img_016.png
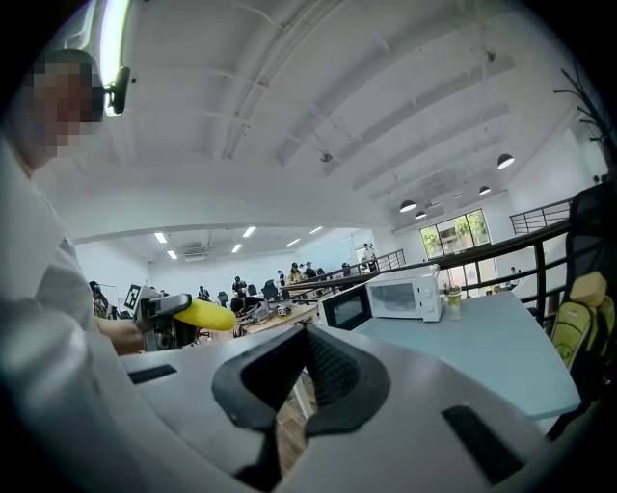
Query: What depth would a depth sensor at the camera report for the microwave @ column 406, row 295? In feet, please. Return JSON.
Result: {"answer_ft": 3.0}
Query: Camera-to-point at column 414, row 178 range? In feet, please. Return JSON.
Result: {"answer_ft": 13.6}
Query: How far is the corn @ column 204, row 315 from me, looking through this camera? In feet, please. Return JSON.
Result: {"answer_ft": 0.7}
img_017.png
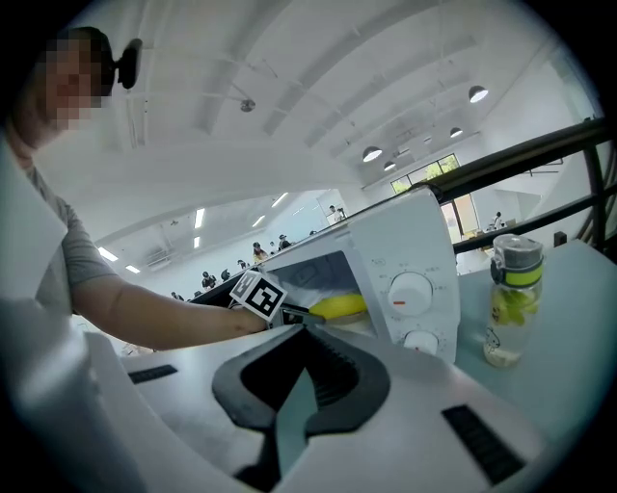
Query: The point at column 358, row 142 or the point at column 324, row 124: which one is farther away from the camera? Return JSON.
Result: {"answer": "point at column 358, row 142"}
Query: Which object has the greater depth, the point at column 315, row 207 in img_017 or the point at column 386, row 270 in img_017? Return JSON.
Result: {"answer": "point at column 315, row 207 in img_017"}
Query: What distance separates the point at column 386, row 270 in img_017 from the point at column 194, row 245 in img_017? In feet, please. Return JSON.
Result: {"answer_ft": 21.0}
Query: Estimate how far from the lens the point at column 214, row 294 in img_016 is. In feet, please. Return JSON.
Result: {"answer_ft": 17.2}
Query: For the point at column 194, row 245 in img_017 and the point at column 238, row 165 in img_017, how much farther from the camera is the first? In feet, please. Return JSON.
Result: {"answer_ft": 8.2}
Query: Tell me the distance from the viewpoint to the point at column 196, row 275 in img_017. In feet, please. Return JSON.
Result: {"answer_ft": 16.9}
